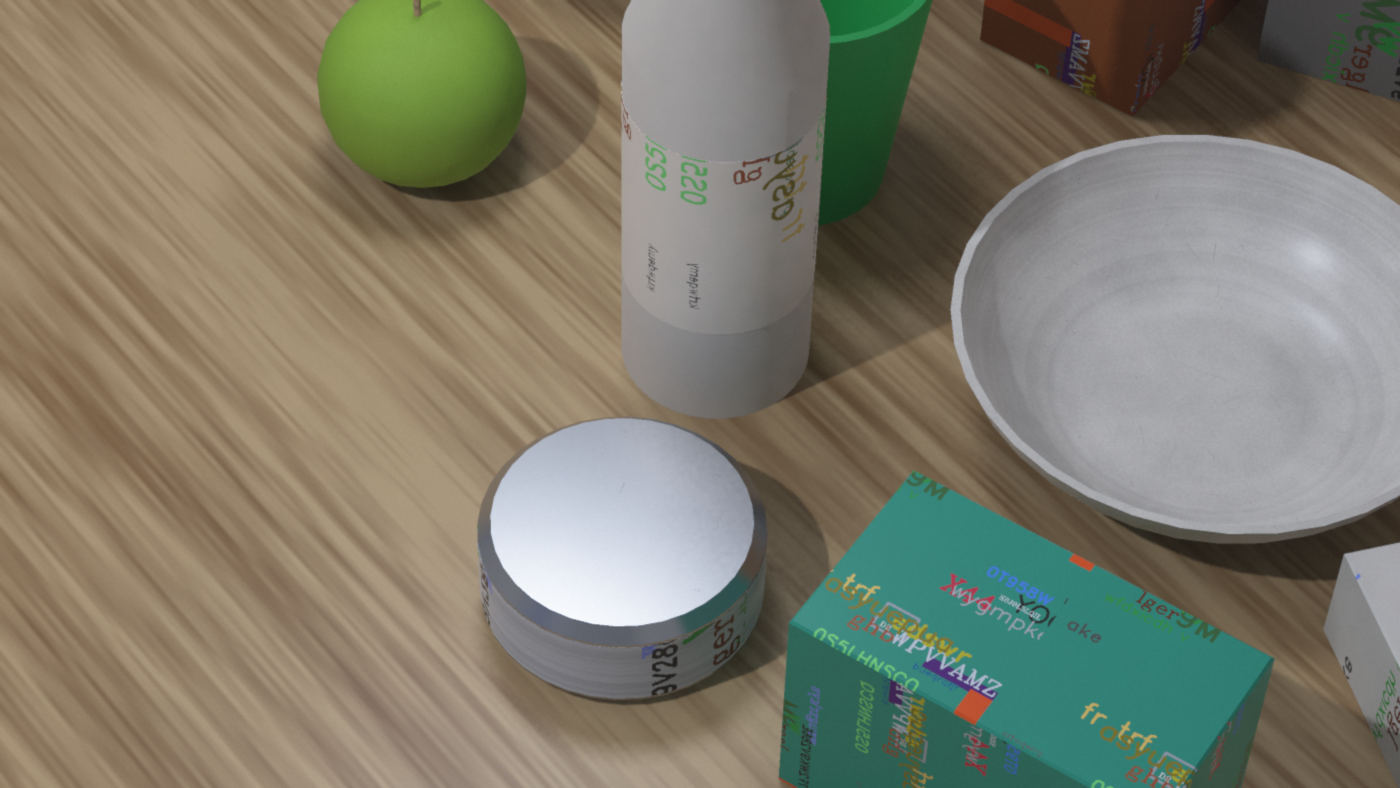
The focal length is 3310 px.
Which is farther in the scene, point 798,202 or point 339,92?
point 339,92

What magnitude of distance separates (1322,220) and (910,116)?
0.148 m

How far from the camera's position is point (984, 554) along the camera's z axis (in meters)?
0.909

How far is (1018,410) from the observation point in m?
1.024

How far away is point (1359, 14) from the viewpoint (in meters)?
1.114

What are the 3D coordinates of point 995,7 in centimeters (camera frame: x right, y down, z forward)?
(10.1, -13.2, 113.5)

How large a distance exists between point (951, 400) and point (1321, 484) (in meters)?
0.118

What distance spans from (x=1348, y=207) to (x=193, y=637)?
1.276 ft

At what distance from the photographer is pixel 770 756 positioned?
37.69 inches

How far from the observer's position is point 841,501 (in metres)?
1.018

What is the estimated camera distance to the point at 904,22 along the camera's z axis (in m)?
1.021

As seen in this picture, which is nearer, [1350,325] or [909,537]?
[909,537]

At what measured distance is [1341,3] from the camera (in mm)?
1114

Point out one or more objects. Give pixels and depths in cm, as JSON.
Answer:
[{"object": "can", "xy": [622, 557], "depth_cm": 95.9}]

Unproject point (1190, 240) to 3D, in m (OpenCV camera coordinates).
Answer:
(0.159, -0.050, 1.074)

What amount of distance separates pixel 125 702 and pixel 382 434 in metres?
0.123

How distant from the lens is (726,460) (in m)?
0.983

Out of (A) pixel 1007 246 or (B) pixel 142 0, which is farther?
(B) pixel 142 0
